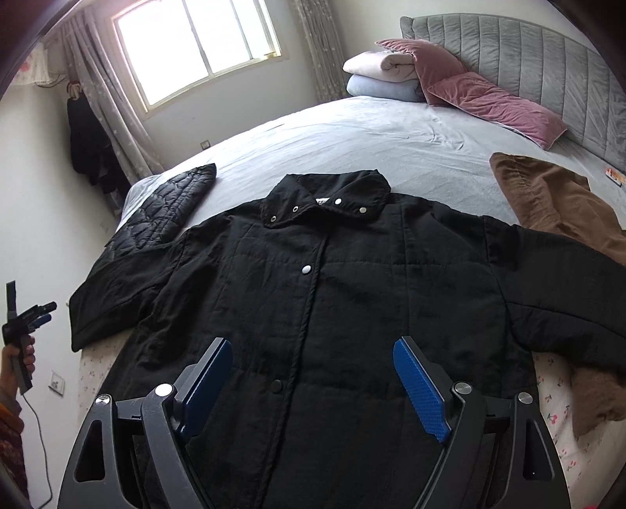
**Question:** Give a pixel on the bed sheet, and its distance along the optical axis in cm. Answer "not visible" if you can't see it.
**Answer:** x=352, y=141, 69 cm

**Question:** What's the range from the camera to the black jacket at pixel x=313, y=294 (cm)? No need to be exact. Answer "not visible" if you can't see it.
**Answer:** About 32 cm.

